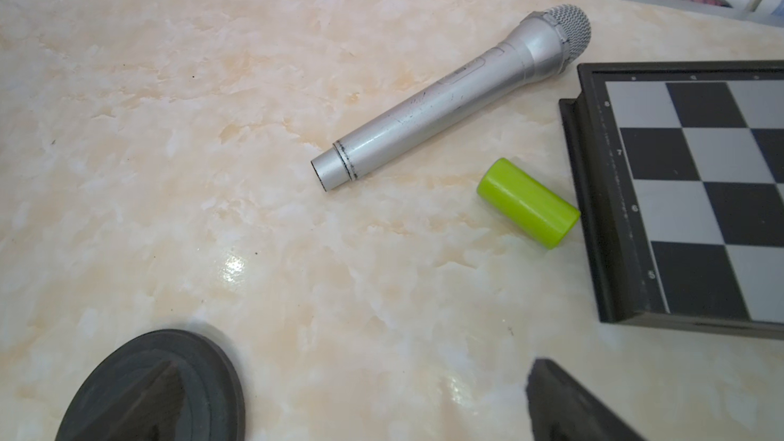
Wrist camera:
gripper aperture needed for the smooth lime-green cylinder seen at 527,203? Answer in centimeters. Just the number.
2.9

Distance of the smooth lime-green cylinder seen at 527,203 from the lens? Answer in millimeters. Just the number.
235

